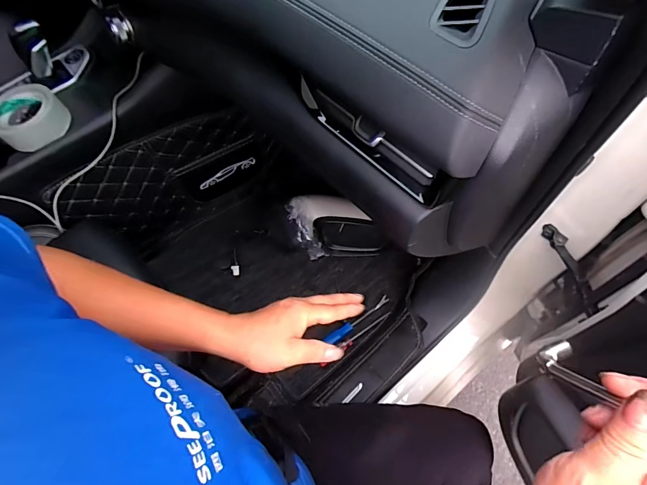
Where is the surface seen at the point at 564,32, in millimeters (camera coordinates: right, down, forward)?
(163, -142, 252)

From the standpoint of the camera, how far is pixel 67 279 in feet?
1.081

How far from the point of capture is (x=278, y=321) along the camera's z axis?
0.379 metres

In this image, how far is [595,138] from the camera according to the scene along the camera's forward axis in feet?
1.080

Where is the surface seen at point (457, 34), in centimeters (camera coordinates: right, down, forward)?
(9.3, -14.5, 26.1)

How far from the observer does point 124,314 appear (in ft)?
1.155

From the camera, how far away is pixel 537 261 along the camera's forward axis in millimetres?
691

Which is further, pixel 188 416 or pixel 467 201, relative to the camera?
pixel 467 201

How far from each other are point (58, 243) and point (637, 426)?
31.90 inches

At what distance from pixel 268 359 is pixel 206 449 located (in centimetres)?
15.0

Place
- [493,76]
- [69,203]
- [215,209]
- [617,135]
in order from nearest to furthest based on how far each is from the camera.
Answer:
1. [493,76]
2. [617,135]
3. [69,203]
4. [215,209]

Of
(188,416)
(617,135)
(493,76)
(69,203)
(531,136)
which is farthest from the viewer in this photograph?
(69,203)

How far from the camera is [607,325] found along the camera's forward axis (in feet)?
1.317

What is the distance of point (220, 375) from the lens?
0.760 m

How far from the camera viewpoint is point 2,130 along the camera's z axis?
27.26 inches

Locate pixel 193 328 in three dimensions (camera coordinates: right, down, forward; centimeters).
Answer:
(-12.8, 8.4, 37.2)

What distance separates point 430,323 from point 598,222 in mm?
364

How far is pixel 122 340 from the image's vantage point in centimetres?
23.9

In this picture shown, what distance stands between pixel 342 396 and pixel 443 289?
0.285m

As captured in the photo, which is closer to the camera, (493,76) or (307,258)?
(493,76)

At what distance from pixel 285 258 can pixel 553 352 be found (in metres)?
0.708

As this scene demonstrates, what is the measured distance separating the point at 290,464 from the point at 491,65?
18.26 inches

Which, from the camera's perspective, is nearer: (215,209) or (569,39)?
(569,39)
